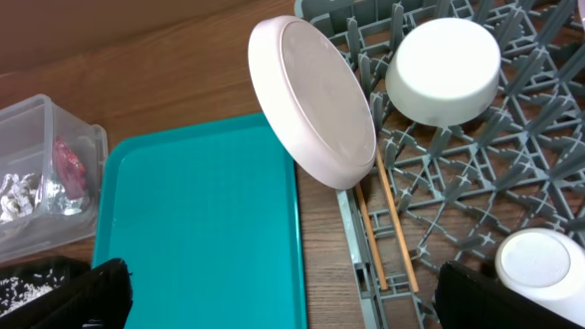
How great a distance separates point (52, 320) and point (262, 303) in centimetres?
35.4

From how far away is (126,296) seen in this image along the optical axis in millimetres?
94

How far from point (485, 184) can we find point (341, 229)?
0.542ft

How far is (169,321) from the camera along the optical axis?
0.411 metres

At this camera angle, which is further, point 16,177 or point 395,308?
point 16,177

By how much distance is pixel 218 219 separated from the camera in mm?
439

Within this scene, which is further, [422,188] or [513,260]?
[422,188]

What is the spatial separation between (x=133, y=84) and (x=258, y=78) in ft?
1.344

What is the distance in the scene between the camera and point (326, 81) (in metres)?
0.314

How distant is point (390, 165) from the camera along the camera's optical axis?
38.7cm

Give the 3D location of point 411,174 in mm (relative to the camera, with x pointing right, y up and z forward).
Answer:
(138, -11, 379)

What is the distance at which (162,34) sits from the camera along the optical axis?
1.914 ft

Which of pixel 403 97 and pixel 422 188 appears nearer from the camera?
pixel 403 97

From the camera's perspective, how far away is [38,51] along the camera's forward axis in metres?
0.624

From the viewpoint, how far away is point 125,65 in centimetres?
58.4

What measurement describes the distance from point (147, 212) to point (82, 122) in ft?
0.608

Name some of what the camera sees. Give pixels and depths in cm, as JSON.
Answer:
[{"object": "white plate", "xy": [309, 100], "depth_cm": 27.0}, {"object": "small white cup", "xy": [534, 265], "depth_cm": 24.5}, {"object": "chopsticks", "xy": [397, 224], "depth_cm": 35.6}, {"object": "white bowl", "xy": [443, 67], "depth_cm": 33.0}]

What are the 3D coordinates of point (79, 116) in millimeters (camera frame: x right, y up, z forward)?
(-392, 88, 575)
